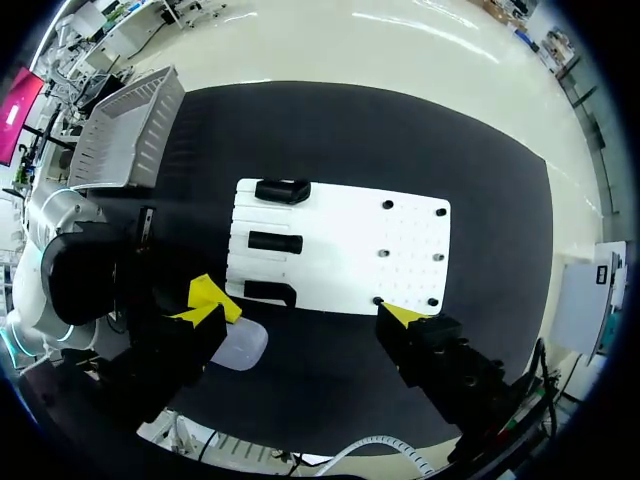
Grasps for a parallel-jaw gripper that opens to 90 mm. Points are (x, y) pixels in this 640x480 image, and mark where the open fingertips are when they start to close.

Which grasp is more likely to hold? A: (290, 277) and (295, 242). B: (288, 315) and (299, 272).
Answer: B

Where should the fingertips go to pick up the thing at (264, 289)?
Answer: [[271, 305], [275, 272]]

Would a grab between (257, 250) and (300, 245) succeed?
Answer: No

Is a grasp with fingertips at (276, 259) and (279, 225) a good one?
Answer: Yes

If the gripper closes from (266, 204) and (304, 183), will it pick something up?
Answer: No

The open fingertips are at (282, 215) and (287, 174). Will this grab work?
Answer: Yes

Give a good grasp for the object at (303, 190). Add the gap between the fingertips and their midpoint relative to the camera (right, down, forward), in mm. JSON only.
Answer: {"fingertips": [[282, 213], [287, 175]], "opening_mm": 48, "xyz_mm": [-28, -48, 255]}

